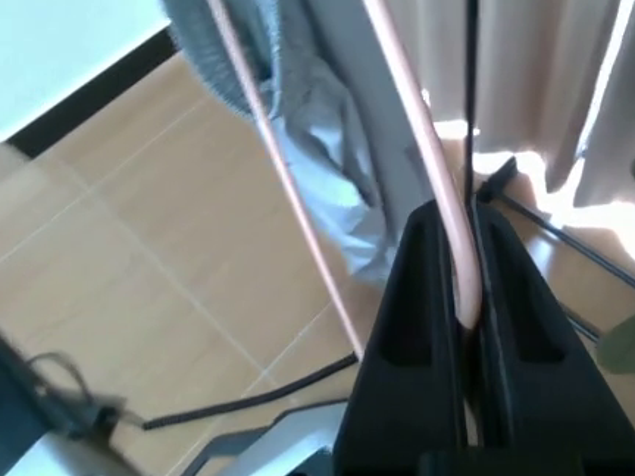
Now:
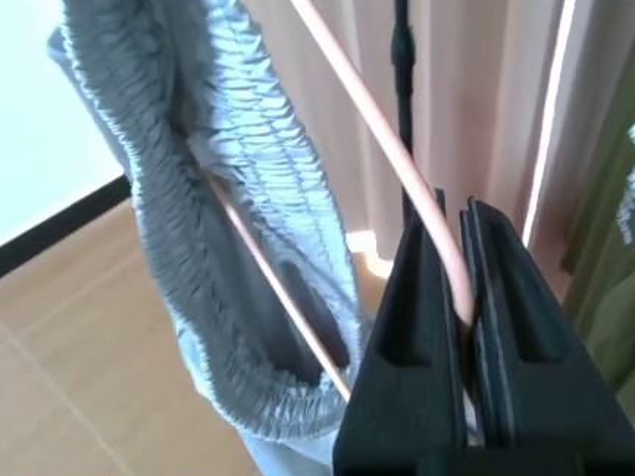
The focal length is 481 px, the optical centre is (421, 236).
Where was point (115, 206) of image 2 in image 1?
[164, 61]
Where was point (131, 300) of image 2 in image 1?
[190, 156]
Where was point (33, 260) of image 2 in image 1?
[94, 117]
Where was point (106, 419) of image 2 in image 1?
[179, 265]
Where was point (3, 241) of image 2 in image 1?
[64, 97]
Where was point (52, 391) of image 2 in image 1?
[129, 239]
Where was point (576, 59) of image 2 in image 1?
out of view
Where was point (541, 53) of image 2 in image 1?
out of view
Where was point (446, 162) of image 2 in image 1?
out of view
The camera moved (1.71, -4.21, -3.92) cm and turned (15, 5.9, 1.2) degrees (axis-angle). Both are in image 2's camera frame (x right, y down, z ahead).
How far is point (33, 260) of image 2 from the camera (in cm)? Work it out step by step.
Same point in image 1: (94, 117)
Lens distortion: too large to triangulate
Estimated depth ≈ 143.0 cm
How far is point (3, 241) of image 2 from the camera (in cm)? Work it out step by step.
Same point in image 1: (64, 97)
Lens distortion: too large to triangulate
Estimated depth ≈ 142.3 cm
